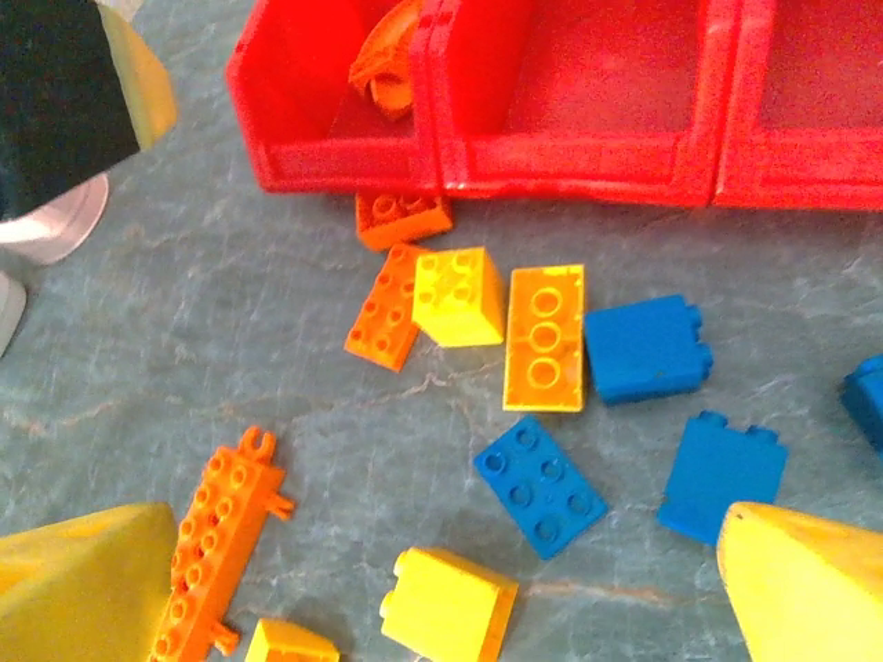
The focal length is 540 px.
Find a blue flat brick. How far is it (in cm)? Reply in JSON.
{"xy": [541, 486], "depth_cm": 21.1}
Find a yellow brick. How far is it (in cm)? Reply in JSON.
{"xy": [449, 603], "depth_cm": 19.6}
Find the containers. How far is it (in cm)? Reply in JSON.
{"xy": [552, 177], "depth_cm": 23.9}
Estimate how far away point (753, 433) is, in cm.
18.4
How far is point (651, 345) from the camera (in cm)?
20.3
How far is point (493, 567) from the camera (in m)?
0.23
